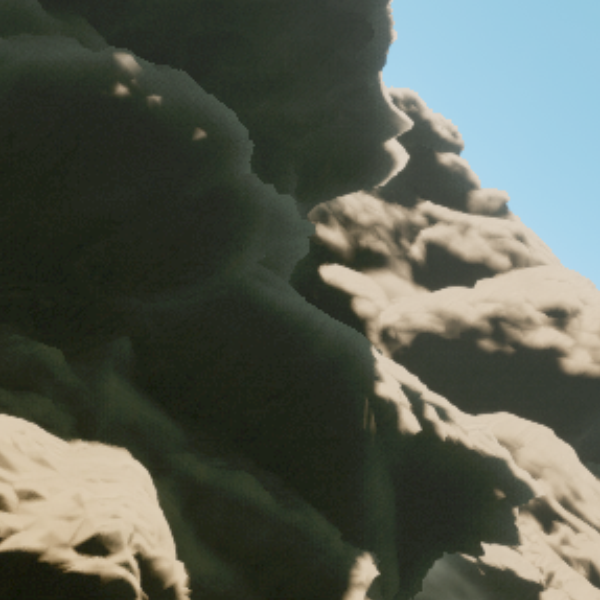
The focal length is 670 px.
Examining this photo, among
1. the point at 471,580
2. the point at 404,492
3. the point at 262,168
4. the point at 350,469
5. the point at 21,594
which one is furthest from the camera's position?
the point at 471,580

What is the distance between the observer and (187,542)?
25091 millimetres

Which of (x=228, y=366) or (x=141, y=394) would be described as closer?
(x=141, y=394)

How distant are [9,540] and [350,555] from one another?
68.0 feet

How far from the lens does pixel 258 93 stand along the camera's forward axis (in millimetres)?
51641

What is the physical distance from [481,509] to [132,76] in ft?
113

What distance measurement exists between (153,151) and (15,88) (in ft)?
21.1

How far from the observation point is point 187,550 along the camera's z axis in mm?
24737

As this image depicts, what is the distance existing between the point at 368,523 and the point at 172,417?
44.5 feet

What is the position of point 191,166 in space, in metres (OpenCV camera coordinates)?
(-5.43, -6.66, 32.68)

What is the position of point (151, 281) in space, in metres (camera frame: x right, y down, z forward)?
(-7.45, -1.01, 33.00)

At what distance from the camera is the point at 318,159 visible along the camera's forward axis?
65.9 metres

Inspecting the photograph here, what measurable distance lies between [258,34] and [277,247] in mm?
15714

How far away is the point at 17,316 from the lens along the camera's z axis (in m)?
32.5

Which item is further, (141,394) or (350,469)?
(350,469)

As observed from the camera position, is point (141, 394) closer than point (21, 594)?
No

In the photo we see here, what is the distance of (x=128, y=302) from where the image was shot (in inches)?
1390

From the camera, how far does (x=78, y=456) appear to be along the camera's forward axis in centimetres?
2113

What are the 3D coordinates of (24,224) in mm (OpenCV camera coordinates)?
(-13008, -3593, 30873)

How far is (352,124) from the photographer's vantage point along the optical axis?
64144 millimetres

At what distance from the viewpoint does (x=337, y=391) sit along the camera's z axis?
1504 inches

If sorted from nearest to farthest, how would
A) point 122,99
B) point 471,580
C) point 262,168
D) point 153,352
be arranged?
point 122,99 < point 153,352 < point 262,168 < point 471,580

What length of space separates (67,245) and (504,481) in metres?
33.1
